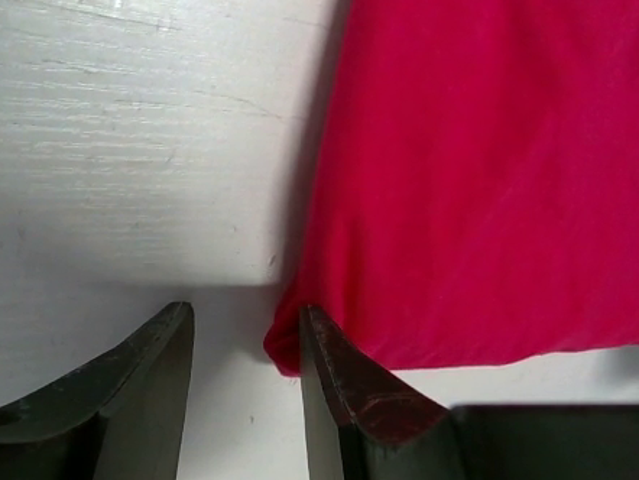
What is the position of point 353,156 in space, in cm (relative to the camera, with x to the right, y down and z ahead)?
(0.8, -2.1, 14.7)

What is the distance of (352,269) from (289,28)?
0.064 metres

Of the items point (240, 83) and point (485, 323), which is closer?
point (240, 83)

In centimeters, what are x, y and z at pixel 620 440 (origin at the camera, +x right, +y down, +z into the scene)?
(1.8, 1.2, 3.5)

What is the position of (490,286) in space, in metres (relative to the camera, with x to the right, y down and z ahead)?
(0.056, 0.015, 0.192)

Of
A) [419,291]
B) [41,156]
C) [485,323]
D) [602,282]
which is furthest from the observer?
[602,282]

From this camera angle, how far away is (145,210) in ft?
0.428

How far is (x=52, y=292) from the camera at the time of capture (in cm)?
12.5

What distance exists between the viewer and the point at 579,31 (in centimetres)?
16.9

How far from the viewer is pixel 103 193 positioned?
0.123 meters

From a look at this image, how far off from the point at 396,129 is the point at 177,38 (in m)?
0.062

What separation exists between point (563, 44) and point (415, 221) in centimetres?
6.5

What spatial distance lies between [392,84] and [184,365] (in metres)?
0.087

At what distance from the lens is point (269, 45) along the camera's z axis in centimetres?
13.2

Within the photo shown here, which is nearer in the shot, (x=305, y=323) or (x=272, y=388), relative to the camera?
(x=305, y=323)

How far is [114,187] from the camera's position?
0.407ft

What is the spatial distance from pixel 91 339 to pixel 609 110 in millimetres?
174

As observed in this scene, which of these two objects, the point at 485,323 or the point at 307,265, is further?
the point at 485,323

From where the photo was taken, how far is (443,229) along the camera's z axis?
0.170m

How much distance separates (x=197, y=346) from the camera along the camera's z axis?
15.5cm

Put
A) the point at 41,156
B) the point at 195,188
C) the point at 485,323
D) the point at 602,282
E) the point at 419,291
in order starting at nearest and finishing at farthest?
the point at 41,156
the point at 195,188
the point at 419,291
the point at 485,323
the point at 602,282

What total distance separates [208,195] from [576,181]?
0.127 meters

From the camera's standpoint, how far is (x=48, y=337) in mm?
129
